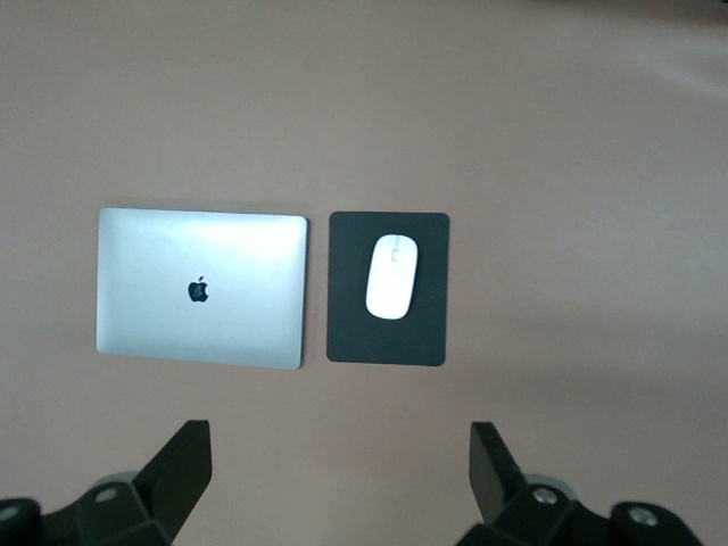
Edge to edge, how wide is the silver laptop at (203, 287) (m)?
Maybe 0.210 m.
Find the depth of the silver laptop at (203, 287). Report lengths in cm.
62.2 cm or so.
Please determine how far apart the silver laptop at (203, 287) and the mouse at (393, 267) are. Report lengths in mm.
It comes to 269 mm.
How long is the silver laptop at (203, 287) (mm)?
It measures roughly 304 mm.
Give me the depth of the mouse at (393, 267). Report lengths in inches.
About 23.3 in from the camera.
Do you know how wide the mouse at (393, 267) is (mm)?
roughly 58 mm
